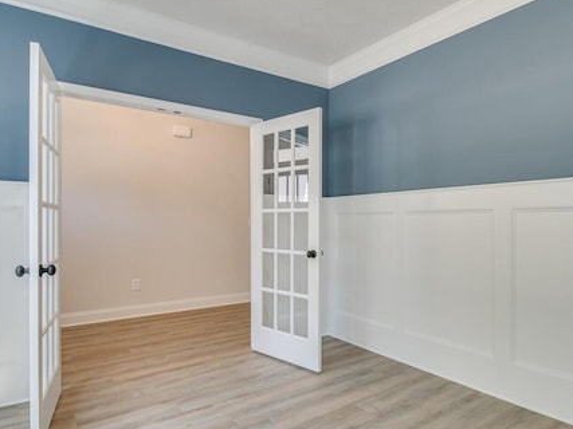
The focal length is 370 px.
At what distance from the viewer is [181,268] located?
17.0 ft

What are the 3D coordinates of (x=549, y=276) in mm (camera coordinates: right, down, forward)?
(1640, 388, 2206)

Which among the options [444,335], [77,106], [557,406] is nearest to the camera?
[557,406]

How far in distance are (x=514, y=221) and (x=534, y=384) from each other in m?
1.03

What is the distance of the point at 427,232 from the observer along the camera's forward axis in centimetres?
294

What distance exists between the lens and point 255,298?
11.4 feet

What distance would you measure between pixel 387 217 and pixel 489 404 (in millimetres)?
1591

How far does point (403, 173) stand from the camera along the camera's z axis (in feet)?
10.4

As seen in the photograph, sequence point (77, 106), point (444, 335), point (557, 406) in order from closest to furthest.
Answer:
1. point (557, 406)
2. point (444, 335)
3. point (77, 106)

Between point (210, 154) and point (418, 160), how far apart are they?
10.8 feet

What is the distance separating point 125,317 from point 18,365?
2.18 metres

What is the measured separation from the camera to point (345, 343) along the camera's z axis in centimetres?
365

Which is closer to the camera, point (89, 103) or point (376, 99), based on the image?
point (376, 99)

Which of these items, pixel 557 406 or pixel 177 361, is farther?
pixel 177 361

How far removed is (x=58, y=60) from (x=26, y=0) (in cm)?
40

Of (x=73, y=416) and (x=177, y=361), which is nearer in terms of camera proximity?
(x=73, y=416)

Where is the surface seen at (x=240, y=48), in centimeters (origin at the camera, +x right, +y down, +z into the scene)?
(-40, -151, 341)

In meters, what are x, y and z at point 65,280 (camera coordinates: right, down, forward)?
(-2.50, 0.76, 4.46)

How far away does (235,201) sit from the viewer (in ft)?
18.7

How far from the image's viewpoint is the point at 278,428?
215cm

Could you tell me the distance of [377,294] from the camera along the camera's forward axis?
339cm

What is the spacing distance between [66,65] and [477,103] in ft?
9.75

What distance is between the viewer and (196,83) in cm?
326
